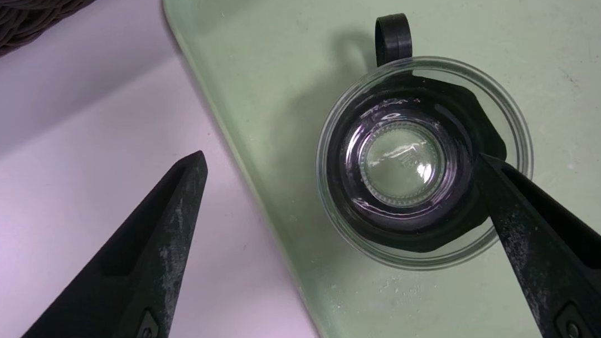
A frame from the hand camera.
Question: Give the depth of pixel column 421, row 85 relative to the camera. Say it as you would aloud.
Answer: fourteen centimetres

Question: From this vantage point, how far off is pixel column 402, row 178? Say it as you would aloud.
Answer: seventeen centimetres

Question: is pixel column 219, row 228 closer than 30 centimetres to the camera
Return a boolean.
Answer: true

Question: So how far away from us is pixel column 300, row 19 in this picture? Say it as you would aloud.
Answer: eighteen centimetres

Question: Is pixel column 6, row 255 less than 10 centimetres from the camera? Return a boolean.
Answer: false

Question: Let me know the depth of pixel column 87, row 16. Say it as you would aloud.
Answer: twenty centimetres

